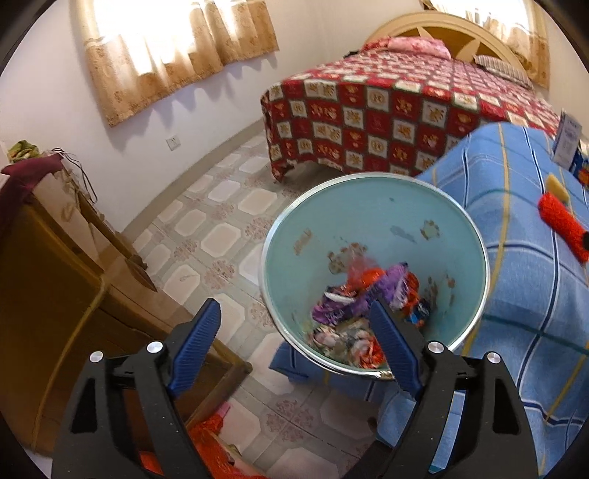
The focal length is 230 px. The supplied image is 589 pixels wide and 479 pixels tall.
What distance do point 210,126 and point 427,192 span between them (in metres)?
1.687

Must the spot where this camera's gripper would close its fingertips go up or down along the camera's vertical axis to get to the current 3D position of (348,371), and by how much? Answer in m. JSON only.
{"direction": "down", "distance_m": 0.053}

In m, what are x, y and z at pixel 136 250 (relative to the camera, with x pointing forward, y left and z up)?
(1.108, 0.939, -0.049)

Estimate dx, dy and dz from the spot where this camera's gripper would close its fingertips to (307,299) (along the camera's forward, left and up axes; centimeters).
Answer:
(17.9, -1.9, -4.5)

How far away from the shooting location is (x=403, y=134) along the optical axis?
0.666m

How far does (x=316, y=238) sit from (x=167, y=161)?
1.472m

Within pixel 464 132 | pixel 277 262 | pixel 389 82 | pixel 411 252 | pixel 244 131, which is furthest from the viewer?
pixel 244 131

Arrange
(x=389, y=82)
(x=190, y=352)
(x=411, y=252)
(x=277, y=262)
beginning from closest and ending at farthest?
(x=190, y=352) → (x=277, y=262) → (x=411, y=252) → (x=389, y=82)

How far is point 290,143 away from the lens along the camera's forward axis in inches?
39.57

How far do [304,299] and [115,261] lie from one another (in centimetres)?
43.2

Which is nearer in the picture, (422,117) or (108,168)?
(422,117)

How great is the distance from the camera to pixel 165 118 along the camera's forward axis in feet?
3.792

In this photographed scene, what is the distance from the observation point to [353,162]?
90.7cm

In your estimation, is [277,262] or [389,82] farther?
[389,82]

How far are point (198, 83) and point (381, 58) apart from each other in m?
1.262

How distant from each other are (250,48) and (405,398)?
2.128 metres

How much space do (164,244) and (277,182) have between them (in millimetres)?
765

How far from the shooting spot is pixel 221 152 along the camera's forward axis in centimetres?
164.6

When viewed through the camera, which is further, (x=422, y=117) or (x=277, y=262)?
(x=422, y=117)

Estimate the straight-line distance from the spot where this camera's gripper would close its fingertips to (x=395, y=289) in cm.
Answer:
17.1

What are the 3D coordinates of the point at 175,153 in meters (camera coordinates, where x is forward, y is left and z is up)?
(1.338, 0.833, 0.621)

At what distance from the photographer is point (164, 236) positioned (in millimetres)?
1228

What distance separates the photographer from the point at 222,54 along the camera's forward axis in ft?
3.725

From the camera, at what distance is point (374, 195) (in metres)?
0.272

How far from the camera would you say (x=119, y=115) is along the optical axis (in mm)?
829

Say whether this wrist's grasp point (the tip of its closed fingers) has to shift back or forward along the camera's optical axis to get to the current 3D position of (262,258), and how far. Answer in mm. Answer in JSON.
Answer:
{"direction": "forward", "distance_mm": 82}

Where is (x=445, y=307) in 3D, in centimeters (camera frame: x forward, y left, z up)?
(22.2, -18.2, -7.8)
